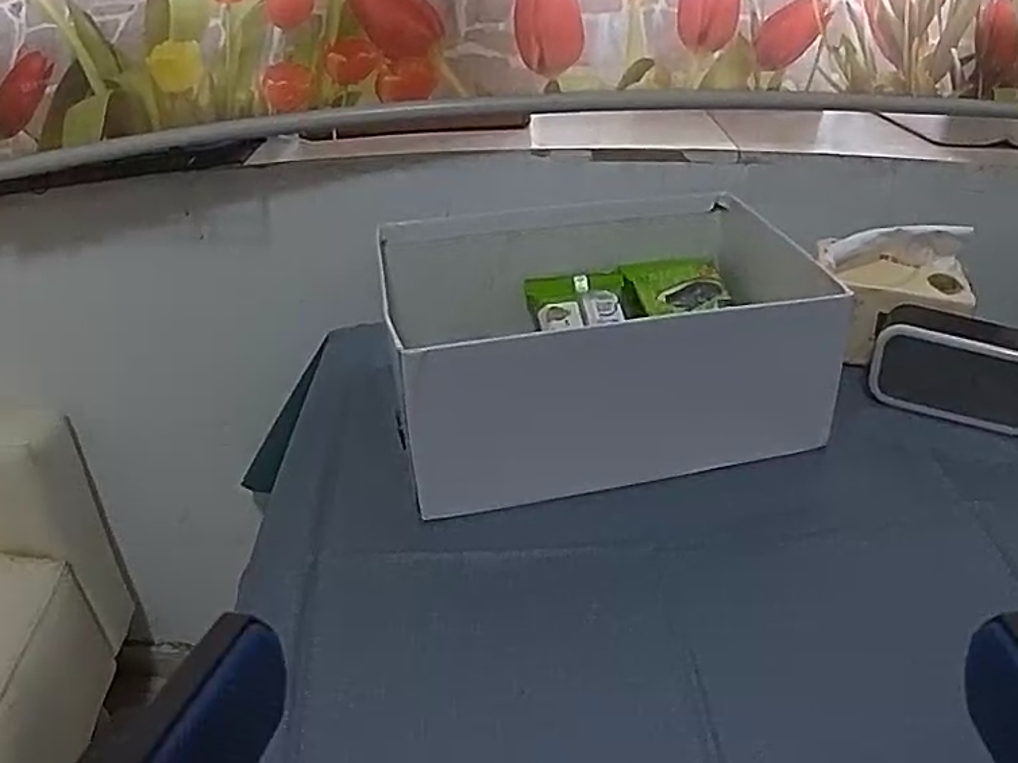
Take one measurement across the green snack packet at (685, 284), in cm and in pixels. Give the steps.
True size ~ 7.3 cm
Endpoints: (632, 292), (722, 280)
Apparent size = sqrt((722 - 632)**2 + (292 - 280)**2) = 91 px
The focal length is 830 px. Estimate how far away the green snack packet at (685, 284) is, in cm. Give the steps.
Distance from the camera = focal length * true size / apparent size = 830 * 7.3 / 91 = 66.6 cm
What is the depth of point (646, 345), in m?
0.477
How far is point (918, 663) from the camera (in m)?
0.407
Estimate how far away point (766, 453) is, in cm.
55.7
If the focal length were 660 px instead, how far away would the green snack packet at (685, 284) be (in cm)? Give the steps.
Distance from the camera = focal length * true size / apparent size = 660 * 7.3 / 91 = 52.9 cm
